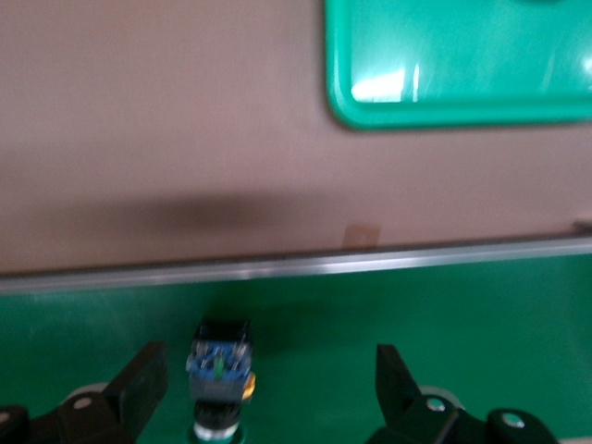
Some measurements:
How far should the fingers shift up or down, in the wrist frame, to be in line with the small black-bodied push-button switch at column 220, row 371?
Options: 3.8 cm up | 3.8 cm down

3.8 cm down

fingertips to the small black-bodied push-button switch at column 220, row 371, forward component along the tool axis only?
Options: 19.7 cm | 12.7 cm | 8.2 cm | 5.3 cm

5.3 cm

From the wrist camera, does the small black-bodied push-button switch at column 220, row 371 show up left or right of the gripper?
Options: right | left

left

